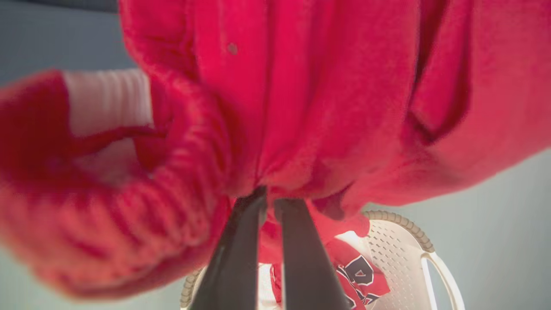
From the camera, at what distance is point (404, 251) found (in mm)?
285

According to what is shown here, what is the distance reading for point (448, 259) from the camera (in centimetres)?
39.3

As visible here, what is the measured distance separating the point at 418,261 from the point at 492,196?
0.292m

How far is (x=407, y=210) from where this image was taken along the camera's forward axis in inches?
15.80

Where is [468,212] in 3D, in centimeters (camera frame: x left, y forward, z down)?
(-38.2, 40.3, 12.4)

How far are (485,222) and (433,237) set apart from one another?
11.5cm

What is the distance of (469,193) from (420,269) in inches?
9.93

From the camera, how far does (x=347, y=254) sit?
0.373m

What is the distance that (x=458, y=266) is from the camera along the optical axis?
0.391m

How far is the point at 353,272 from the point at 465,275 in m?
0.239

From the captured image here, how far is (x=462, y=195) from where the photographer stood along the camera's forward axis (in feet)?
1.334

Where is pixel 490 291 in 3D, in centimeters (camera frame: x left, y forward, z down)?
(-42.0, 38.4, 27.7)

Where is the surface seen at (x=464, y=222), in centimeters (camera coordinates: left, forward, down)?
(-37.1, 40.1, 14.3)

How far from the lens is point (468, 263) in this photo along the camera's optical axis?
391mm

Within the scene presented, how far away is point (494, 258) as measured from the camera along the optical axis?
0.391m

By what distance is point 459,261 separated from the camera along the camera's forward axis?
39.2 cm

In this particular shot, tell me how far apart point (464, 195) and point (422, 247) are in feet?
0.817
